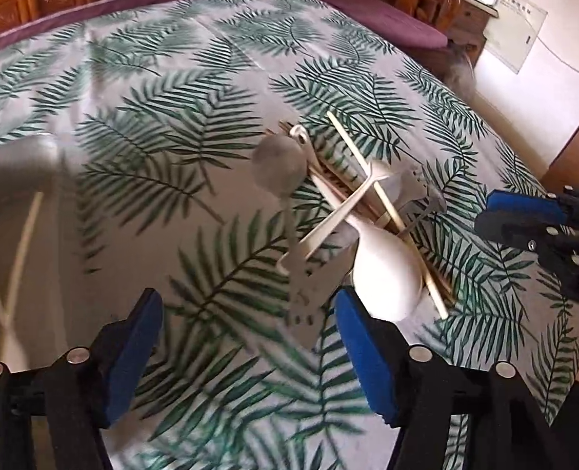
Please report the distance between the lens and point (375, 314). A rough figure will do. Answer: 19 centimetres.
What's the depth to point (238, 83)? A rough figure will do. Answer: 31 centimetres.
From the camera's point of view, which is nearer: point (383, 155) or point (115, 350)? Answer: Point (115, 350).
